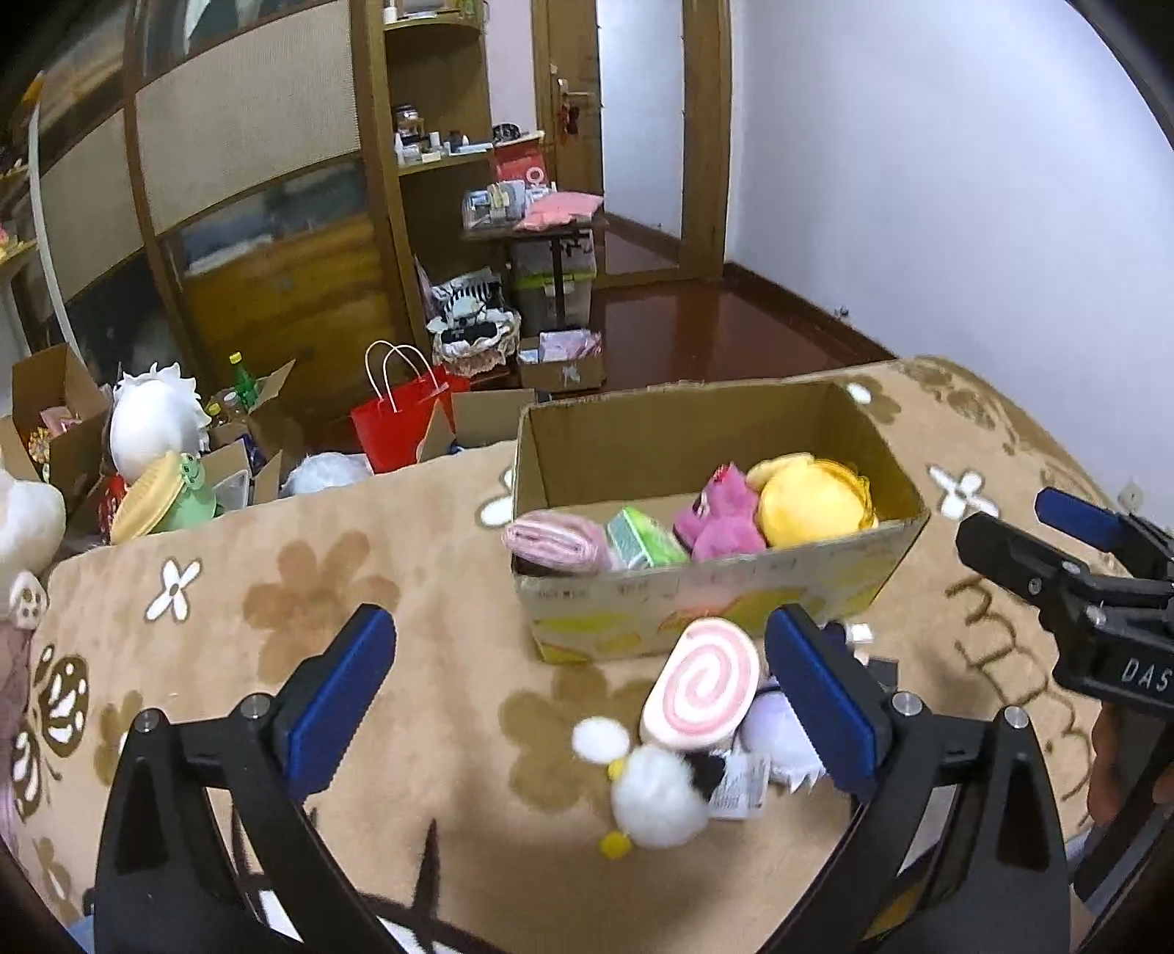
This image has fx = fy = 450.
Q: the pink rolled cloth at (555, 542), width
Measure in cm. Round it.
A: 3 cm
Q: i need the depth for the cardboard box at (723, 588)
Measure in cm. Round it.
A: 23 cm
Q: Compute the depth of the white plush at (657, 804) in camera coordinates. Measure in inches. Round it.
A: 7 in
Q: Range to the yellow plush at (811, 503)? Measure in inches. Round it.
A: 11 in
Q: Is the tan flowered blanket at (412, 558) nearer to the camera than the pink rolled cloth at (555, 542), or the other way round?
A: the pink rolled cloth
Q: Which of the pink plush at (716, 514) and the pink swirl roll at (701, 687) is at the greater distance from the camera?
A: the pink plush
